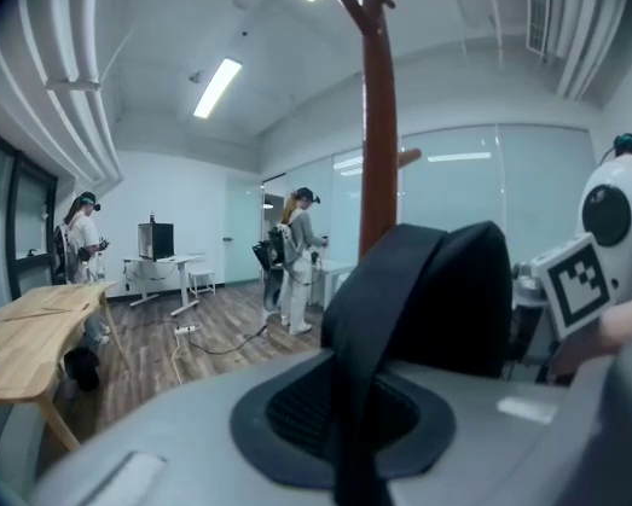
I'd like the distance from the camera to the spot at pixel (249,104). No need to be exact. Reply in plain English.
The depth of the spot at pixel (249,104) is 2.8 m.

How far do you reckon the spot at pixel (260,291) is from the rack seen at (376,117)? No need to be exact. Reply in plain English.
Straight-line distance, the spot at pixel (260,291) to the rack seen at (376,117): 3.9 m.

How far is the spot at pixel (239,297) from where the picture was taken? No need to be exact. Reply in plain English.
The spot at pixel (239,297) appears at a camera distance of 3.3 m.

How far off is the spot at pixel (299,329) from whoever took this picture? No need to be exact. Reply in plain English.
From the viewpoint of this photo, the spot at pixel (299,329) is 2.0 m away.

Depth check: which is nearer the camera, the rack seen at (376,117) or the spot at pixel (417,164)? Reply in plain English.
Comparing how far the rack seen at (376,117) and the spot at pixel (417,164) are from the camera, the nearer is the rack seen at (376,117).

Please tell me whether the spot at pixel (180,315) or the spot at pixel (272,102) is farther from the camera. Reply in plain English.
Measured from the camera, the farther of the spot at pixel (180,315) and the spot at pixel (272,102) is the spot at pixel (272,102).

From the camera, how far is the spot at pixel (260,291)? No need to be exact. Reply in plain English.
The camera sees the spot at pixel (260,291) at a depth of 3.7 m.

